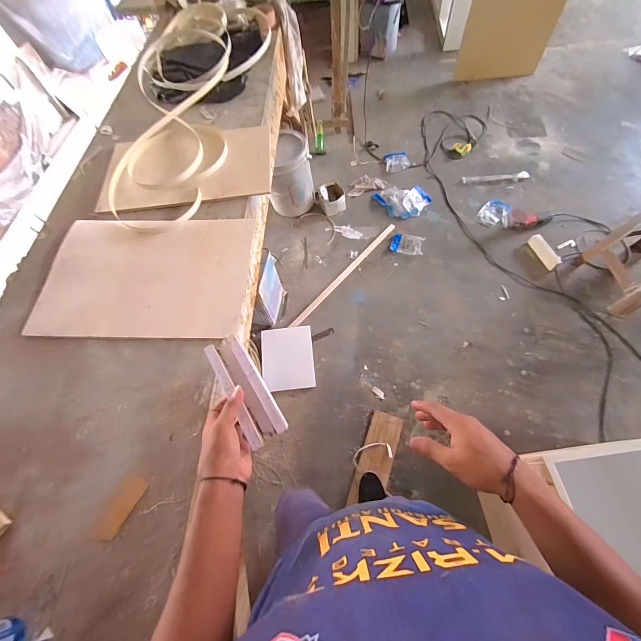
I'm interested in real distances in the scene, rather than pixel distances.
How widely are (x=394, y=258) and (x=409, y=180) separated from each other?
62.2 cm

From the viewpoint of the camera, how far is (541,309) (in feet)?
5.14

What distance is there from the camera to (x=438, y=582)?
246 mm

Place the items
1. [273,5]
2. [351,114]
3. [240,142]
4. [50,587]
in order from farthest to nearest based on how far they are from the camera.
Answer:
[351,114] → [273,5] → [240,142] → [50,587]

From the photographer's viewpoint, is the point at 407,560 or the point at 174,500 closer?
the point at 407,560

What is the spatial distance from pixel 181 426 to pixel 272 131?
1110 millimetres

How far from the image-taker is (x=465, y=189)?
189.1cm

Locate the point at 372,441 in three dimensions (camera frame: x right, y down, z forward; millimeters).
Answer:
(216, 505, 1349)

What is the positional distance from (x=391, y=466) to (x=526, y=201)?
171.2 cm

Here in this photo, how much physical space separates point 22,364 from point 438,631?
2.895 ft

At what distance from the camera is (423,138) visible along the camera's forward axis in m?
2.13

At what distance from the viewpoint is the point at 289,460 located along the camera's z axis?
4.413 feet

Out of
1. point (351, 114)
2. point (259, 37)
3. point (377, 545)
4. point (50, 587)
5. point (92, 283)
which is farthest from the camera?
point (351, 114)

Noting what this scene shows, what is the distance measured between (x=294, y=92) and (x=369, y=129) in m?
0.83

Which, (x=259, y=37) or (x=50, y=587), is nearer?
(x=50, y=587)

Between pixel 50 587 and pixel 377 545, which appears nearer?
pixel 377 545

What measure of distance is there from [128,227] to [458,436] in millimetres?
922

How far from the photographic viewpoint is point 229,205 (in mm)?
892

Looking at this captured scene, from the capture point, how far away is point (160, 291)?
78.4cm

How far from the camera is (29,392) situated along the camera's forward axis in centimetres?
67.7

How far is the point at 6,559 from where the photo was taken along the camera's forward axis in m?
0.58

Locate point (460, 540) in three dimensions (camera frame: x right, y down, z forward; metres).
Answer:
(0.133, 0.209, 0.310)

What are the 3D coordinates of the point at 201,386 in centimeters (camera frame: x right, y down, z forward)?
(-25.0, 13.8, 67.0)
